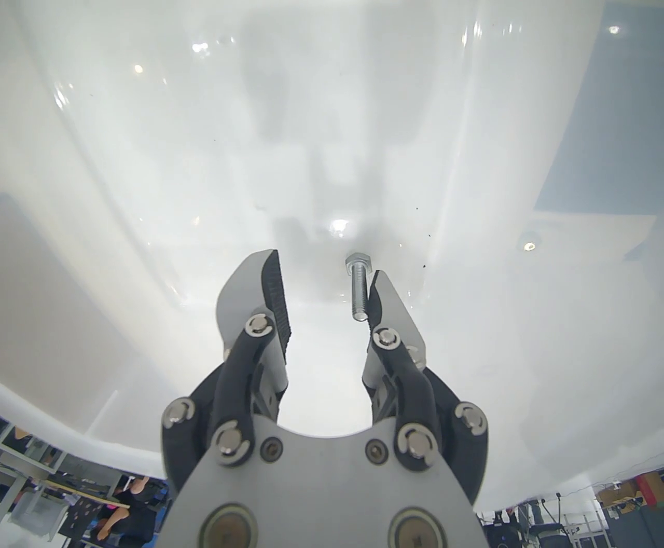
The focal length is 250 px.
Is it the case that point column 138, row 536 is closer to the camera than the bolt at pixel column 359, row 288?
A: Yes
B: No
B
Is it the case that point column 380, row 15 is closer to the camera than point column 552, row 240?
A: No
B: Yes
B
Would you say point column 173, row 197 lies more than 5 cm from where the camera is?
A: Yes
B: No
A
How far off is point column 356, row 212 from whoever took this picture?
A: 20.5 cm
B: 12.3 cm
B
Where along the depth axis is point column 303, row 217, counting from the camera?
A: 6.2 cm
B: 12.7 cm
C: 26.4 cm
D: 3.0 cm
B
What is the depth value of point column 129, row 136?
A: 6.0 cm
B: 10.9 cm
B
I'm wondering how far point column 552, row 240 is from point column 129, row 136.
A: 5.4 cm
B: 2.7 cm
C: 21.3 cm
D: 10.7 cm
C
Straight-line distance, the bolt at pixel column 359, row 288 to point column 380, row 15?
A: 10.2 cm
B: 6.1 cm
C: 3.6 cm
A
